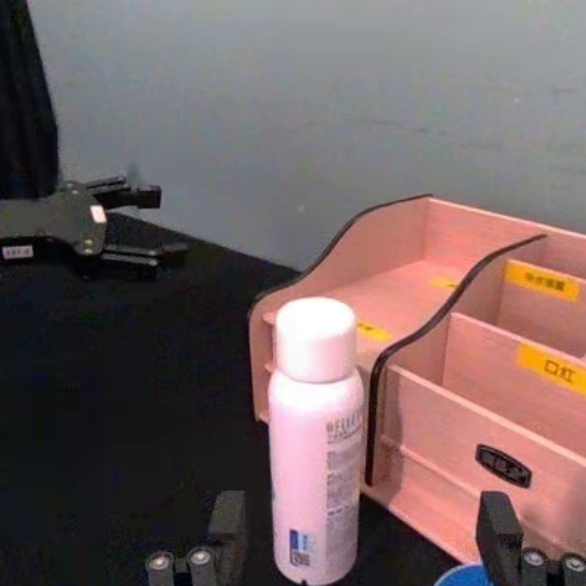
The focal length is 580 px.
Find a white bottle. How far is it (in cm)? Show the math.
Location: (315, 392)
Opposite edges: (270, 442), (362, 442)
Size in the image = 362 - 270 = 92 px
True size ~ 4.2 cm
Distance = focal length * true size / size in the image = 580 * 4.2 / 92 = 26.5 cm
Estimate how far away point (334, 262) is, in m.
0.422
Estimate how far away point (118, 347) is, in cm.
51.7
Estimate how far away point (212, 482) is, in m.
0.365
